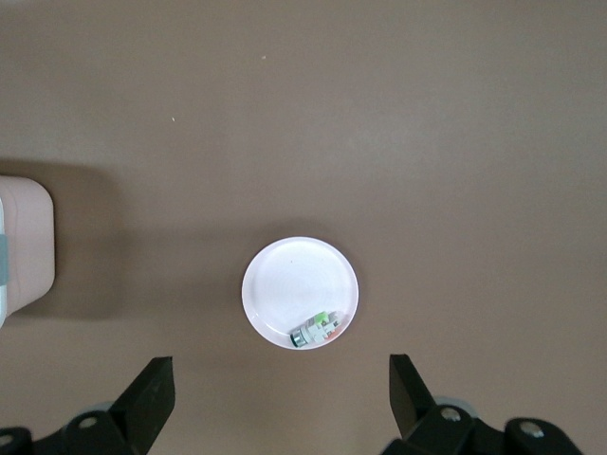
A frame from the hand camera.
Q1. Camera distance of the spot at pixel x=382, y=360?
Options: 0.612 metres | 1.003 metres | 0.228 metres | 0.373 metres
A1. 0.612 metres

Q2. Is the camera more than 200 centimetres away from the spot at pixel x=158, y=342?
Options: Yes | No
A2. No

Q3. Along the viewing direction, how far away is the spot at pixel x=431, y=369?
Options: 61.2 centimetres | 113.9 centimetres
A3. 61.2 centimetres

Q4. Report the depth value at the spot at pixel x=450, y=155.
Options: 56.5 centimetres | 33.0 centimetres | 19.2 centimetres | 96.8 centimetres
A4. 56.5 centimetres

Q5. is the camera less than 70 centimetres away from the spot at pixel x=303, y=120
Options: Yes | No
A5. Yes

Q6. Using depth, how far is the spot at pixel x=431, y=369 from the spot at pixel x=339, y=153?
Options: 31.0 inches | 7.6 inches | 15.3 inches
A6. 15.3 inches

